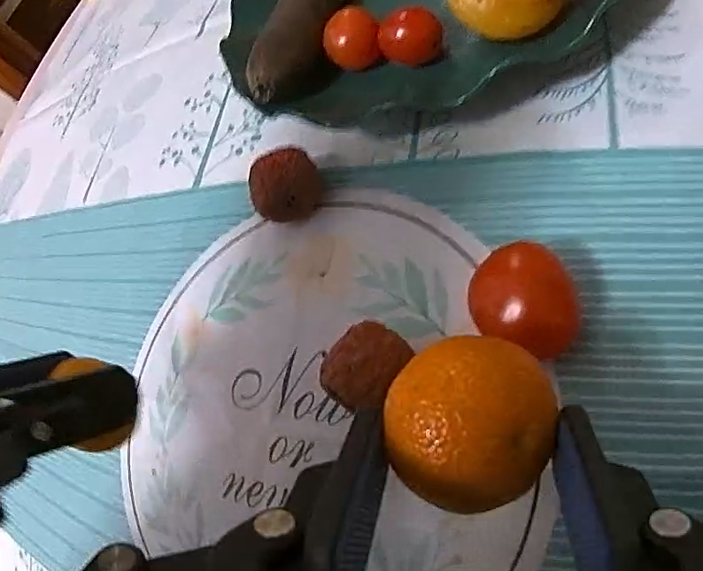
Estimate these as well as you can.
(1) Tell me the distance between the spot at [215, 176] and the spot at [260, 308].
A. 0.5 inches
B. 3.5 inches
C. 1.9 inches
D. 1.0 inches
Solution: B. 3.5 inches
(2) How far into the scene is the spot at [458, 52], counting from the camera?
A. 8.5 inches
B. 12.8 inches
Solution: A. 8.5 inches
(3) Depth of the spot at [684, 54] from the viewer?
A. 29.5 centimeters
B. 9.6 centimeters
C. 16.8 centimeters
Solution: C. 16.8 centimeters
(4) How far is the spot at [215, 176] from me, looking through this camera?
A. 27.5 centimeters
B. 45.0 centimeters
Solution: A. 27.5 centimeters
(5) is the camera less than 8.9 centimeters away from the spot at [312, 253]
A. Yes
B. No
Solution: B. No
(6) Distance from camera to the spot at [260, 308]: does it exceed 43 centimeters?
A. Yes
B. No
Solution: B. No
